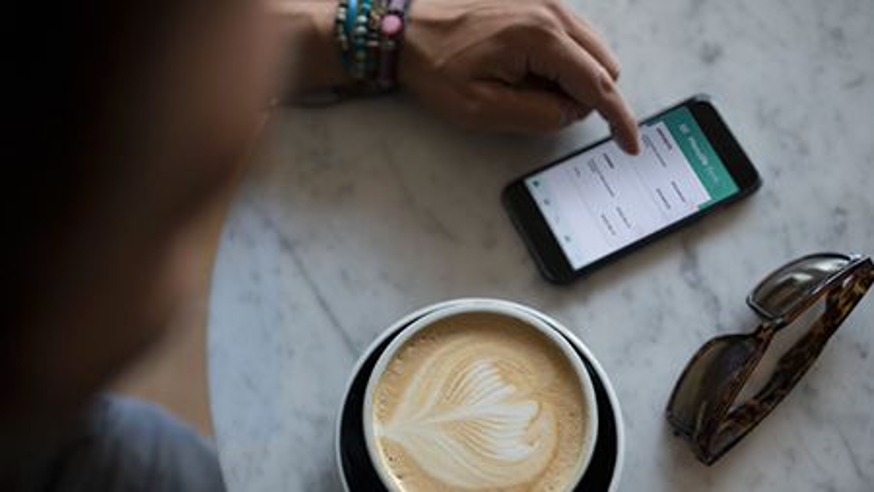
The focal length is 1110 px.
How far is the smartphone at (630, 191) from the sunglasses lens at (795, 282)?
approx. 9.9 centimeters
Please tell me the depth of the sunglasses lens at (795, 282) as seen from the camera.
approx. 58.7 centimeters
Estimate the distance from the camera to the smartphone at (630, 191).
approx. 61.1 centimeters
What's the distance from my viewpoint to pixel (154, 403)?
approx. 58.7 centimeters
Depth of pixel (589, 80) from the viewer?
approx. 59.8 centimeters
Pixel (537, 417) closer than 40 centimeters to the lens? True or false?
false
